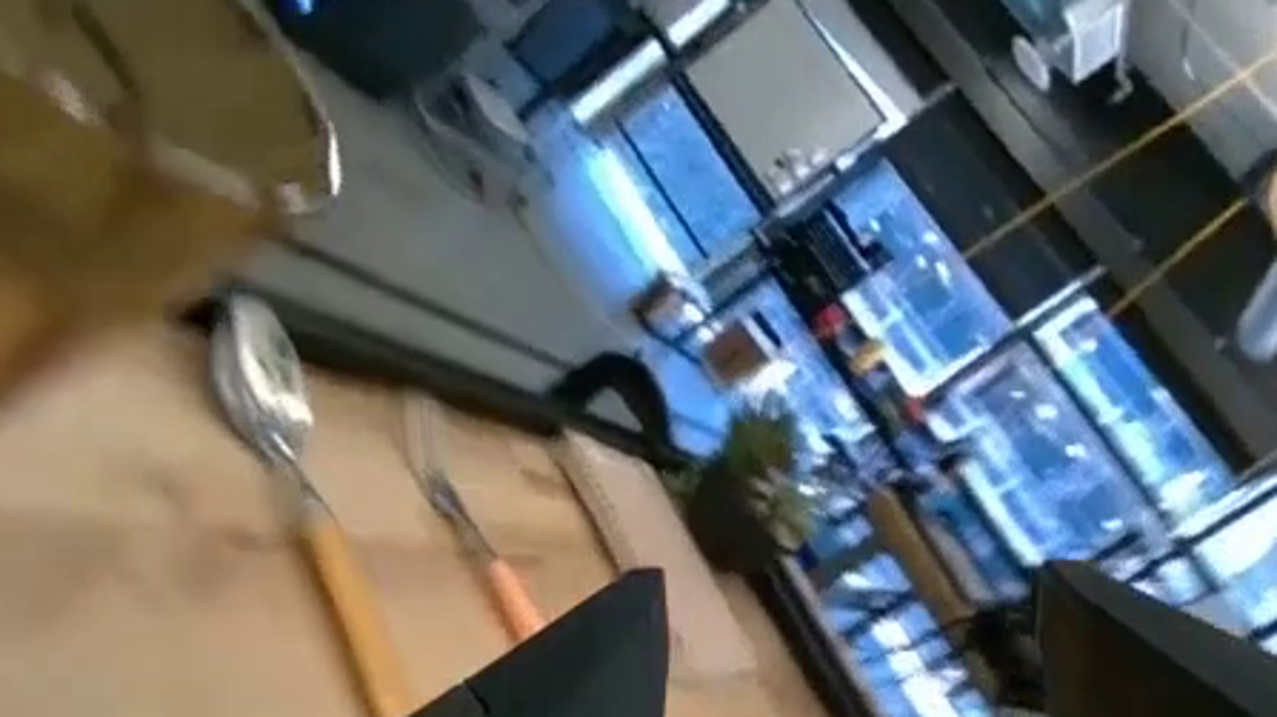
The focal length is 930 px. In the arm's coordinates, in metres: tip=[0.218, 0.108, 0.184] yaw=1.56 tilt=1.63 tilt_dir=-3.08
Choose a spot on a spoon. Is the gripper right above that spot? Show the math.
Spoon: at (258, 381)
Going straight down, the gripper lands: below the picture
Error right in the picture ≈ -0.103 m
Error up in the picture ≈ 0.250 m
Picture right, in the arm's axes = (cos(yaw), sin(yaw)) = (cos(1.56), sin(1.56)) = (0.011, 1.000)
Picture up, in the arm's axes = (-sin(yaw), cos(yaw)) = (-1.000, 0.011)
Move = error right × picture right + error up × picture up = -0.103 × (0.011, 1.000) + 0.250 × (-1.000, 0.011) = (-0.251, -0.100) m
Target = tip + move = (0.218, 0.108) + (-0.251, -0.100) = (-0.033, 0.008) m
Length of the move = √((-0.251)² + (-0.100)²) = 0.270 m
Lined up (within 0.02 m)? 0.270 ≥ 0.02, so no
